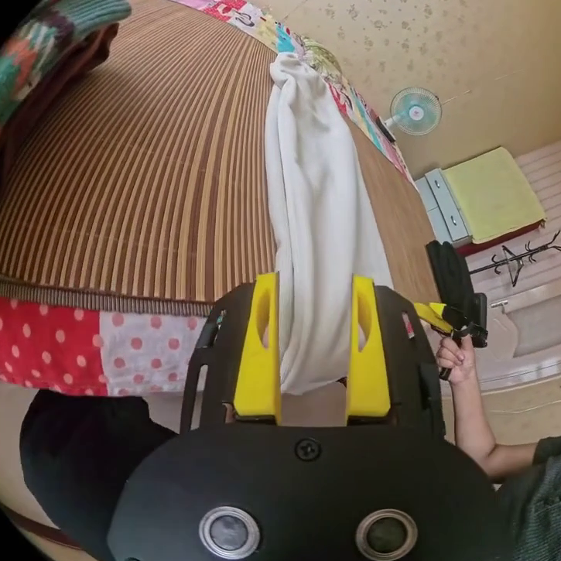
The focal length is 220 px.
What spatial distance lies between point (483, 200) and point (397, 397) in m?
2.79

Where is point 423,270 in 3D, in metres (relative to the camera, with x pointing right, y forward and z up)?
(0.600, 0.790, 0.044)

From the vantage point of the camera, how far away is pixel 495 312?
171.7 cm

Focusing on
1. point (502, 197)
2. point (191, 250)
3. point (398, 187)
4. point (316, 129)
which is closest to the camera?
point (191, 250)

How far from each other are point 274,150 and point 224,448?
372 mm

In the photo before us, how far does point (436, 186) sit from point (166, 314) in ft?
8.96

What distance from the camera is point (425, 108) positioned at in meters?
1.03

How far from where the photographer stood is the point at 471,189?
168.4 cm

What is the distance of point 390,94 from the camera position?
3.907 ft

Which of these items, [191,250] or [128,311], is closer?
[128,311]

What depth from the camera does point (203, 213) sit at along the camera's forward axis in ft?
0.72

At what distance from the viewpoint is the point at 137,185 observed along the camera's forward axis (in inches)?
7.02

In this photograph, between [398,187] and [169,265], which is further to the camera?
[398,187]

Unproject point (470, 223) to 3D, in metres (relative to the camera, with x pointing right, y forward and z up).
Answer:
(2.019, 1.723, 0.638)

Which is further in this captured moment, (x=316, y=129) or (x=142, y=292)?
(x=316, y=129)

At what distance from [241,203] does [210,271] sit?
10.0 cm

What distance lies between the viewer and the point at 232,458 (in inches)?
1.79

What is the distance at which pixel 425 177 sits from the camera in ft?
6.55

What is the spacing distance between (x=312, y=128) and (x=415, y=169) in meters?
2.32

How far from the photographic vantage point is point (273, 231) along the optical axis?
27.9 centimetres

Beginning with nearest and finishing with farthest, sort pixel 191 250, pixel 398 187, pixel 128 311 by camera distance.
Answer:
pixel 128 311, pixel 191 250, pixel 398 187

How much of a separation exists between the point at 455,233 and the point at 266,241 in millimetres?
2405

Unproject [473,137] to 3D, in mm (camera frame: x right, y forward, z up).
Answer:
(1966, 1389, 1558)
